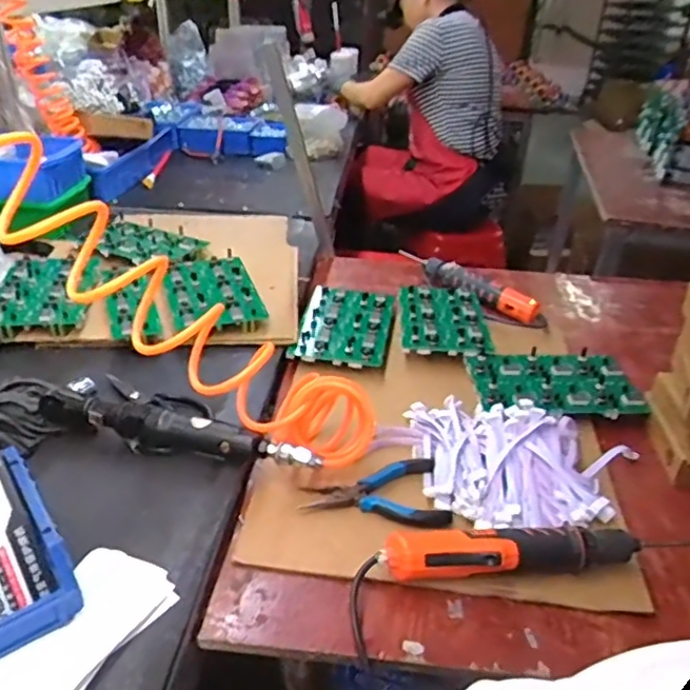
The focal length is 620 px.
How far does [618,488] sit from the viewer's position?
73.9cm

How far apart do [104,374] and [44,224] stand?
0.878ft

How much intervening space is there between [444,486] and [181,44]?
2546mm

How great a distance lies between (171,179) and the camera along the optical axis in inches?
64.56

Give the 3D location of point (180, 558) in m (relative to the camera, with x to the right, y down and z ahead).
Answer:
(-0.147, 0.191, 0.552)

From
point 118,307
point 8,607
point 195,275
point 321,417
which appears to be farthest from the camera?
point 195,275

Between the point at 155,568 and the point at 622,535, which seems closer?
the point at 155,568

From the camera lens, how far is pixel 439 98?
2381mm

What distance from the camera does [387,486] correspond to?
2.206ft

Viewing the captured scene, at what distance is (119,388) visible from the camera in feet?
2.500

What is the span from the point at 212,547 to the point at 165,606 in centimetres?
7.2

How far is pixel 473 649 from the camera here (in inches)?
20.85

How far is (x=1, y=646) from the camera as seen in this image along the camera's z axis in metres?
0.451

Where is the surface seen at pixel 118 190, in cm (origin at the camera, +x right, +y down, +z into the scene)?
(-51.0, -34.8, 140.3)

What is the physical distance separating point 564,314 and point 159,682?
861 mm

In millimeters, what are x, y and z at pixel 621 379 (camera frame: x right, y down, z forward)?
(387, 49, 868)

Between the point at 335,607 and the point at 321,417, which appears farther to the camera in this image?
the point at 321,417

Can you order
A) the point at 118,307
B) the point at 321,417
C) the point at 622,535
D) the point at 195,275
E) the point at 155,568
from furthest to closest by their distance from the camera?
the point at 195,275 → the point at 118,307 → the point at 321,417 → the point at 622,535 → the point at 155,568

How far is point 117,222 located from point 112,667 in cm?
86.5

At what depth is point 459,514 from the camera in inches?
25.31

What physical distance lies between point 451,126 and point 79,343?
1.966 meters

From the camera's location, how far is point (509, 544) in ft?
1.871

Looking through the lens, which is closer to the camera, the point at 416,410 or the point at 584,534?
the point at 584,534
